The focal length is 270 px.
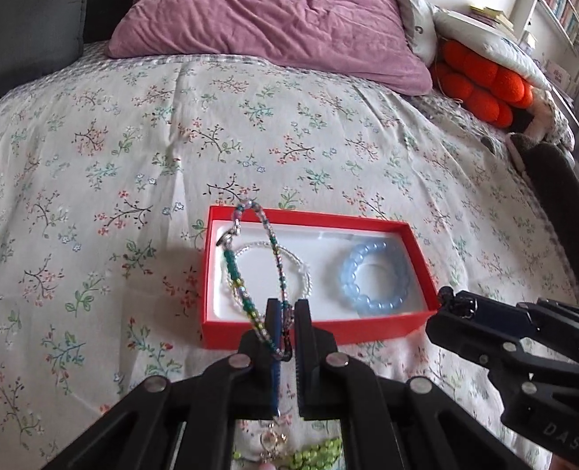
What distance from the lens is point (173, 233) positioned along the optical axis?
0.228 meters

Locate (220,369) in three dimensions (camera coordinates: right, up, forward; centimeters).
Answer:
(-2.0, -4.0, 7.2)

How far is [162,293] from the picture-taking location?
0.629 ft

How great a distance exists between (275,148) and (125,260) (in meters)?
0.214

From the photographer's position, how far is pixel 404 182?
0.354 meters

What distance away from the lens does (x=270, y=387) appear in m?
0.070

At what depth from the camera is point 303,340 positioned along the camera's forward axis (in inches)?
3.50

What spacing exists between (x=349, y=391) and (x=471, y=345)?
7.7 centimetres

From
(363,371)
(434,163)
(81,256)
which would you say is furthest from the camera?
(434,163)

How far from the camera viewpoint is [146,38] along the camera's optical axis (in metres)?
0.385

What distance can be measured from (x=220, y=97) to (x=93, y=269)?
0.268 m

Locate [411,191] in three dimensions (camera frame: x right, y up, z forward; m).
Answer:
(0.170, 0.061, 0.349)

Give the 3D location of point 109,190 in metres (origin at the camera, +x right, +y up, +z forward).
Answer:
(-0.184, 0.047, 0.232)

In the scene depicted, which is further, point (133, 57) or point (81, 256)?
point (133, 57)

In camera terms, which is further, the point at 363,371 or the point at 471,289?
the point at 471,289

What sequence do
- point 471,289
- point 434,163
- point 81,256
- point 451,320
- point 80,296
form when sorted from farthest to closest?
point 434,163 > point 471,289 > point 81,256 > point 80,296 > point 451,320

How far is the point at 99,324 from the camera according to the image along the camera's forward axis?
16.0cm

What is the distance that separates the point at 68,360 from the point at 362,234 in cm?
26.5

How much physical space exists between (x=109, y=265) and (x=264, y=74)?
371mm

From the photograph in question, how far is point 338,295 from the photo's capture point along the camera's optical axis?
0.198 meters

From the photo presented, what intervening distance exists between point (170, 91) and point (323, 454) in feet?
1.440

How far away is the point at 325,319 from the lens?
184mm

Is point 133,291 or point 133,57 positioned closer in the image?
point 133,291
